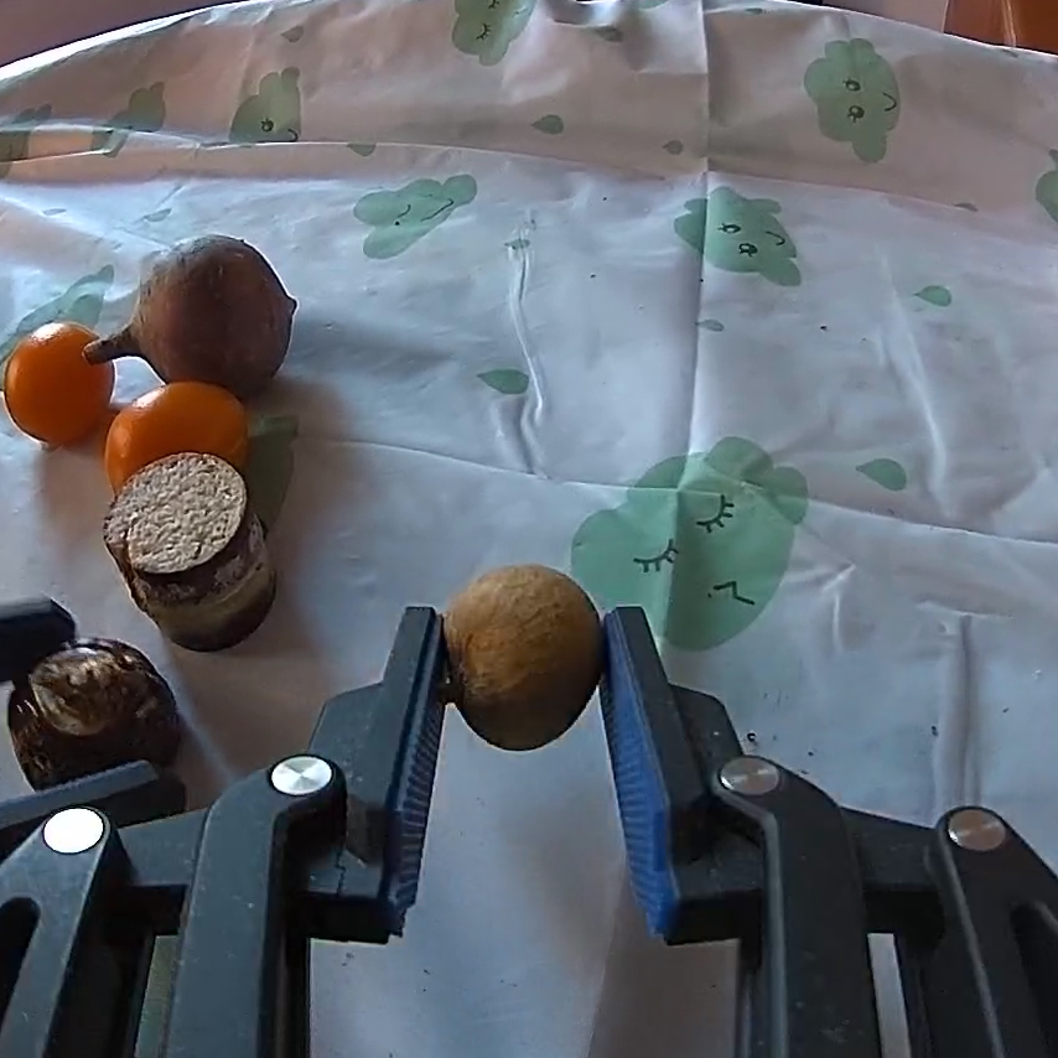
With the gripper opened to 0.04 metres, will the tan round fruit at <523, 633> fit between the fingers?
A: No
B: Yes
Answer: B
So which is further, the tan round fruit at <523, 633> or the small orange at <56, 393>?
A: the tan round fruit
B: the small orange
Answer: B
